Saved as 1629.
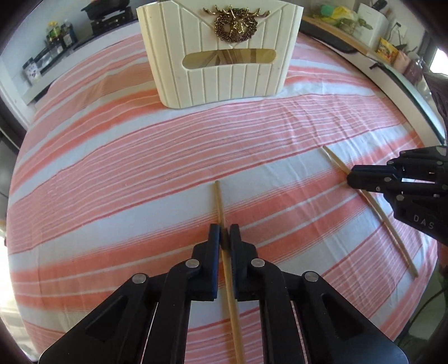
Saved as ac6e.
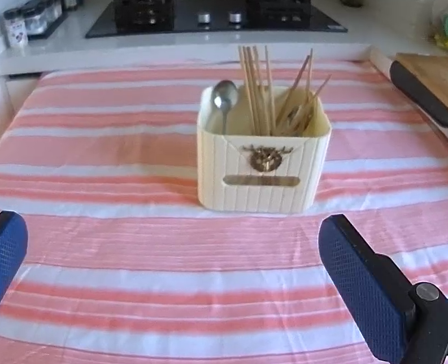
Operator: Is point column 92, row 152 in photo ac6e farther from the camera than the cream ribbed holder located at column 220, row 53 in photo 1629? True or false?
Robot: true
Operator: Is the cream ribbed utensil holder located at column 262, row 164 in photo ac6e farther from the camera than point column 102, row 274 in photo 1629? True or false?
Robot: true
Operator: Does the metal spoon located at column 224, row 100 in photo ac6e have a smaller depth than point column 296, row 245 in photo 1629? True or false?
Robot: false
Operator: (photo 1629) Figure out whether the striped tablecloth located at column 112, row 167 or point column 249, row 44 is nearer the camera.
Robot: point column 249, row 44
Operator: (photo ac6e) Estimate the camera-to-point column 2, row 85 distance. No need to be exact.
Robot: roughly 31 in
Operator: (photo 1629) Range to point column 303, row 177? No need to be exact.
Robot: roughly 6 in
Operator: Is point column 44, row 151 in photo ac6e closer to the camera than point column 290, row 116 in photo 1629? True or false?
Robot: false
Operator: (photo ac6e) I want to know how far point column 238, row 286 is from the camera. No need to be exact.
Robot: roughly 15 in
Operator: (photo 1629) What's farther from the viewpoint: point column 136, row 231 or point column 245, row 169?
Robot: point column 245, row 169
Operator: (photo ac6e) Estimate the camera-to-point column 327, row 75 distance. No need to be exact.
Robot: roughly 31 in
